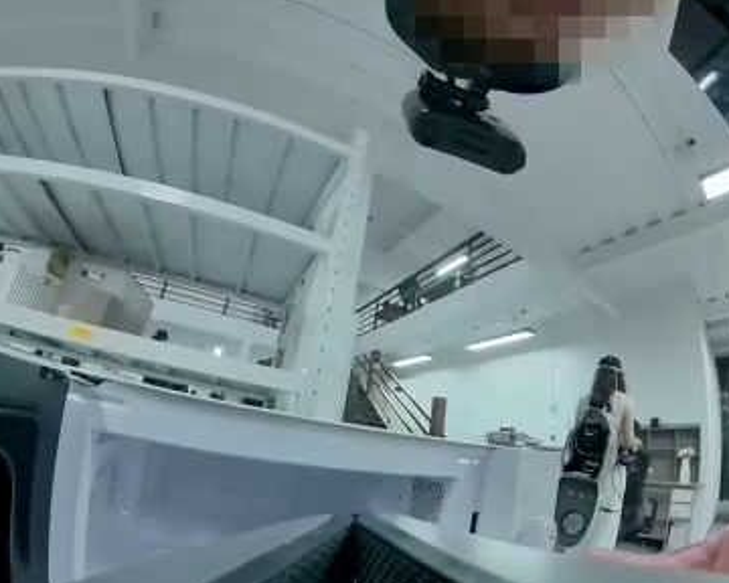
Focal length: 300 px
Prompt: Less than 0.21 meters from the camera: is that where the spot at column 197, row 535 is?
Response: No

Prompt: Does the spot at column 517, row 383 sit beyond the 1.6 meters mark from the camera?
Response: Yes

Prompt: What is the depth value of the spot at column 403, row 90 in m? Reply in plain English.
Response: The range from the camera to the spot at column 403, row 90 is 1.85 meters.

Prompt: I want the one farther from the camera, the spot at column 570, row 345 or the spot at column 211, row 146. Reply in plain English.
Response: In this photo, of the spot at column 570, row 345 and the spot at column 211, row 146, the more distant one is the spot at column 570, row 345.

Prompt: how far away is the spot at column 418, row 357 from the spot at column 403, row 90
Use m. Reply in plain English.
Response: Measured in 3D, the distance from the spot at column 403, row 90 to the spot at column 418, row 357 is 4.31 meters.

